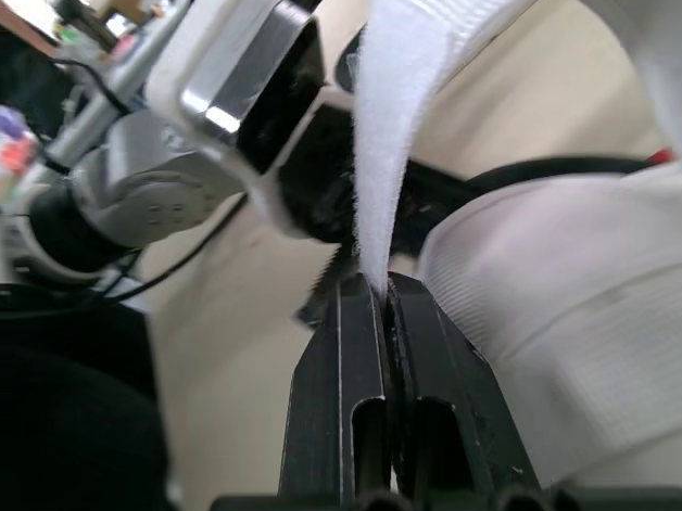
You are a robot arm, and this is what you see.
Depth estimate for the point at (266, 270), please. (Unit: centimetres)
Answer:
It's 25.3 centimetres away.
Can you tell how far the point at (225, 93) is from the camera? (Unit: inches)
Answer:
That's 4.2 inches.
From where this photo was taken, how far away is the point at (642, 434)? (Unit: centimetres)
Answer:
6.4 centimetres, roughly.
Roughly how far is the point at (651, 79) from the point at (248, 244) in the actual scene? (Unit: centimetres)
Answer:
About 23.3 centimetres, straight-line.
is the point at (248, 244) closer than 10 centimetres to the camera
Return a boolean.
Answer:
False
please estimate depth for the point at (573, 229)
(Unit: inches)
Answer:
Depth: 3.6 inches.
